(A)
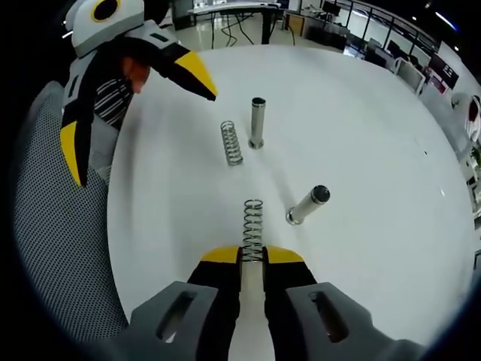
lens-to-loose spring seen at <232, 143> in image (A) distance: 16.8 centimetres
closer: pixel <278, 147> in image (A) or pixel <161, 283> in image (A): pixel <161, 283> in image (A)
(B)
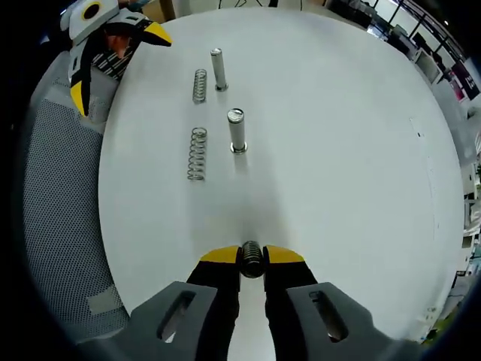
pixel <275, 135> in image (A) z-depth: 18.2 centimetres
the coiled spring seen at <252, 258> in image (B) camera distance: 10.4 centimetres
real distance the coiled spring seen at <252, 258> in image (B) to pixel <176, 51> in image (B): 33.4 centimetres
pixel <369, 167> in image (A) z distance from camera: 16.4 centimetres
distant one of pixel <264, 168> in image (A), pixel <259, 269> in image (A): pixel <264, 168> in image (A)
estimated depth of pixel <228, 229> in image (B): 14.0 centimetres
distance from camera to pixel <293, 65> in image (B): 19.2 centimetres
